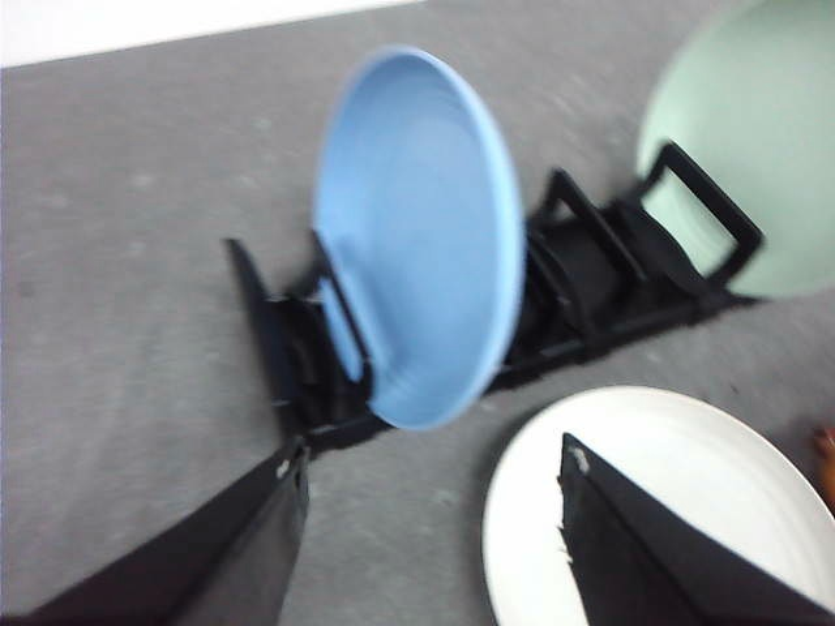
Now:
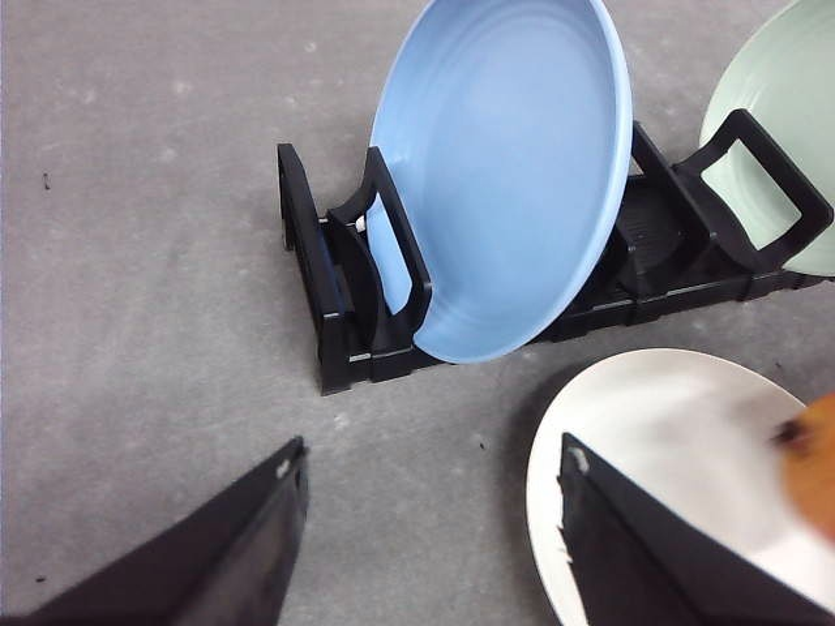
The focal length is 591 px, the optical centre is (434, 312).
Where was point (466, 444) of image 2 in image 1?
[431, 502]
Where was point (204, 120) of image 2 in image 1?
[167, 210]
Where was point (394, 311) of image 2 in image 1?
[352, 380]
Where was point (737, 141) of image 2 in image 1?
[670, 171]
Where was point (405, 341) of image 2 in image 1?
[362, 409]
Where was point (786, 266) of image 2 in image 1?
[729, 287]
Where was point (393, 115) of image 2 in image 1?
[334, 194]
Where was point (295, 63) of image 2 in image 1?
[251, 141]
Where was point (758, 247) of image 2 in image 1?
[701, 271]
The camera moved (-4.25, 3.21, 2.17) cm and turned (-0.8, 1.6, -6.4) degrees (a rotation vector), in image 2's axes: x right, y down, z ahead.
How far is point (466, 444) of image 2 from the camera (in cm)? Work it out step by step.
Match in image 1: (431, 502)
Lens distortion: small
With the camera's turn undone = (431, 502) rotated by (0.8, -1.6, 6.4) degrees = (394, 491)
Shift in x = 394 - 466 = -72 px
Pixels from centre = 394 - 434 = -40 px
Depth = (focal length * move right - pixels from centre * move ahead) / shift = (591 * (-4.25) - (-40) * 2.17) / (-72) = (-2511.75 - (-86.8)) / (-72) = -2424.95 / (-72) = 33.7 cm
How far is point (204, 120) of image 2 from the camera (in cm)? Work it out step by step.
Match in image 1: (167, 210)
Lens distortion: small
With the camera's turn undone = (167, 210) rotated by (0.8, -1.6, 6.4) degrees = (160, 170)
Shift in y = 170 - 120 = 50 px
Pixels from centre = 170 - 312 = -142 px
Depth = (focal length * move down - pixels from centre * move ahead) / shift = (591 * 3.21 - (-142) * 2.17) / 50 = (1897.11 - (-308.14)) / 50 = 2205.25 / 50 = 44.1 cm
